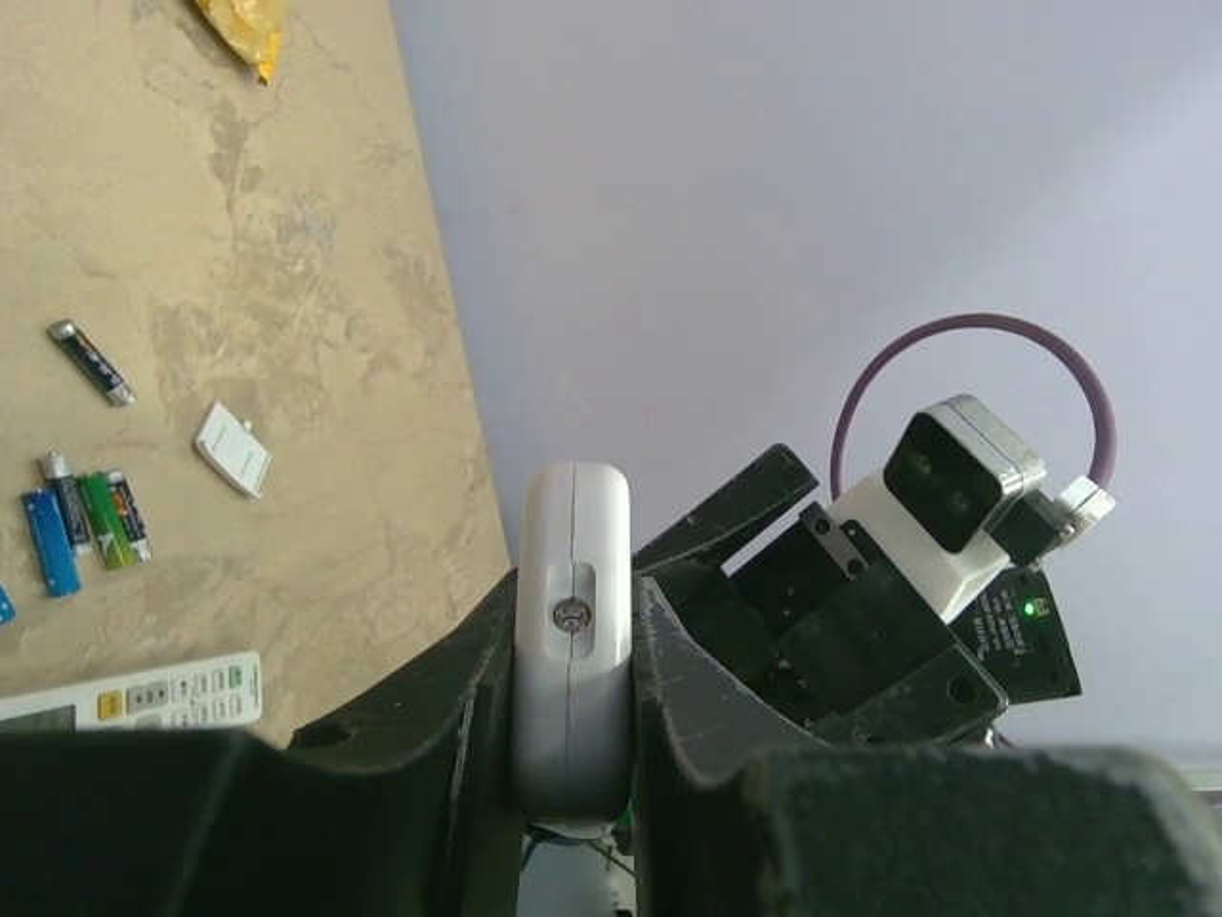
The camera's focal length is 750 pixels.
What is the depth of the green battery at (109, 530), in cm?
31.5
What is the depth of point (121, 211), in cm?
35.4
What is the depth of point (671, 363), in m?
0.751
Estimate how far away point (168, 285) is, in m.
0.376
